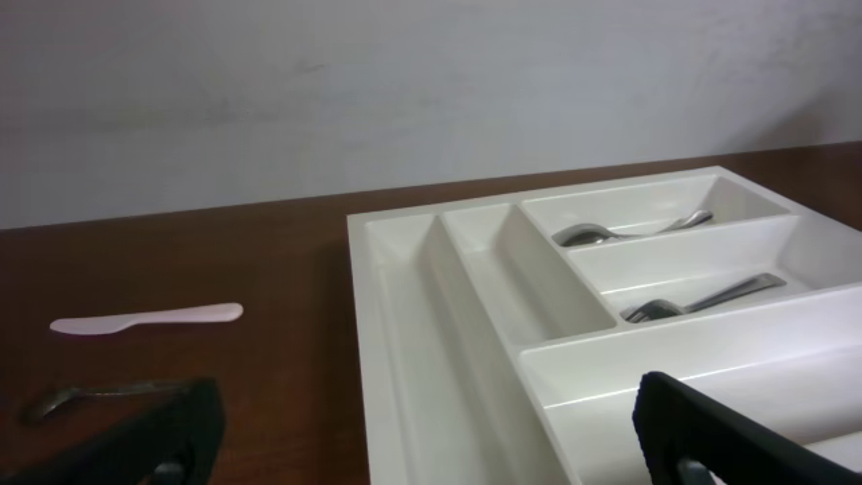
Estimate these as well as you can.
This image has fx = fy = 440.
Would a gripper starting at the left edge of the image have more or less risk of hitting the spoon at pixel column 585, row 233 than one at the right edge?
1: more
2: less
2: less
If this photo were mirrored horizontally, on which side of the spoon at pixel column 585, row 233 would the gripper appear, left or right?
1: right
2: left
1: right
